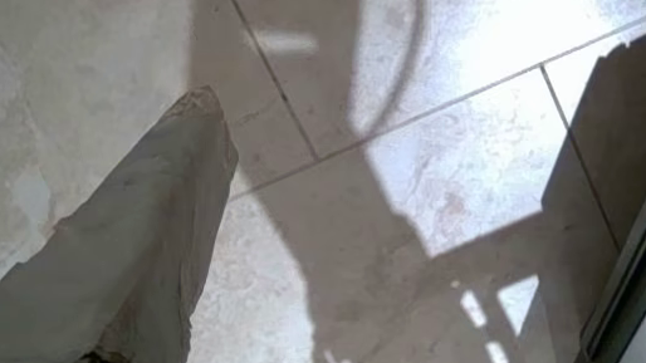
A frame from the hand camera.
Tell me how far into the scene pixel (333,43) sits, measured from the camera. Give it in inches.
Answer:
About 26.9 in.
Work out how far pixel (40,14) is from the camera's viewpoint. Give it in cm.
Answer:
Approximately 71.3 cm.
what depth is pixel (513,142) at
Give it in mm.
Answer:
The camera is 676 mm from pixel (513,142).
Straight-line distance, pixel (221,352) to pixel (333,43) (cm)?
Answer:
approx 31.8 cm
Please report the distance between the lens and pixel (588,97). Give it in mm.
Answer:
Estimated at 651 mm.
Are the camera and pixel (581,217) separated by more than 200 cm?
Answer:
No
